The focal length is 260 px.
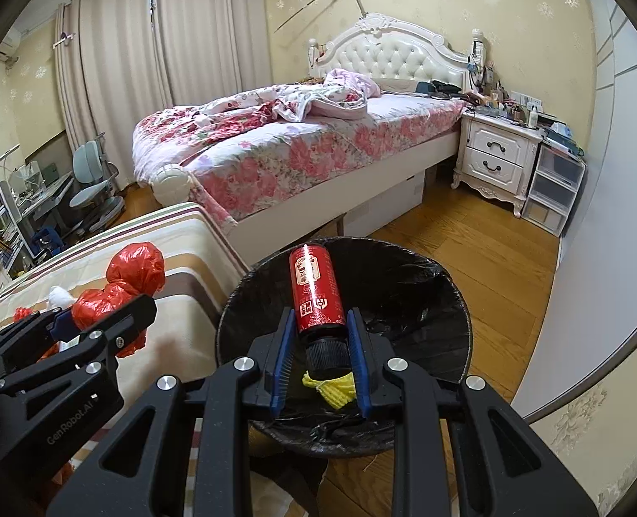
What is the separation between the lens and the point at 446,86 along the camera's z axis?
1.307m

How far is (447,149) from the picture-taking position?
1344 millimetres

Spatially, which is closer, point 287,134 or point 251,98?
point 287,134

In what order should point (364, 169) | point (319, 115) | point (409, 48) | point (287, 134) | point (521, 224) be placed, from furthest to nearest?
point (409, 48) > point (521, 224) > point (364, 169) > point (319, 115) > point (287, 134)

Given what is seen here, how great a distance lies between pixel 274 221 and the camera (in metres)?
0.789

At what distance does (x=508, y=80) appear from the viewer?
1.092m

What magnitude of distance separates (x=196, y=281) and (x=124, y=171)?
2.867 metres

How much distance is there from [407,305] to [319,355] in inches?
10.14

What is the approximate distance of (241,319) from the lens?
286mm

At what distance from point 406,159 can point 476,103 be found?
0.877 meters

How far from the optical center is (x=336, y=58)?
201.7 cm

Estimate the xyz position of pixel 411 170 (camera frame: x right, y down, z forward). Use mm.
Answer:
(463, -438, 1174)

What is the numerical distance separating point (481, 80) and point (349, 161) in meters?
1.415

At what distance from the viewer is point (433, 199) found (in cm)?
147.3

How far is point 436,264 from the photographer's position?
28.8cm

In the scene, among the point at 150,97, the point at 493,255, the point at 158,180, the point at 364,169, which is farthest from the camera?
the point at 150,97

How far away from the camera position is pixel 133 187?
224.3 centimetres

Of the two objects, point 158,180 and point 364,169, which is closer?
point 158,180

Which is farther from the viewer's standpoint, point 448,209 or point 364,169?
point 448,209

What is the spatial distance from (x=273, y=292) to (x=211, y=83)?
2959 millimetres

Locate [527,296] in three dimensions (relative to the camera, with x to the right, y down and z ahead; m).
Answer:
(0.926, 0.174, 0.853)

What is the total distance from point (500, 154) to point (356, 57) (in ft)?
5.323

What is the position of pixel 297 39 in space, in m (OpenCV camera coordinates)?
(-0.269, -2.643, 2.268)
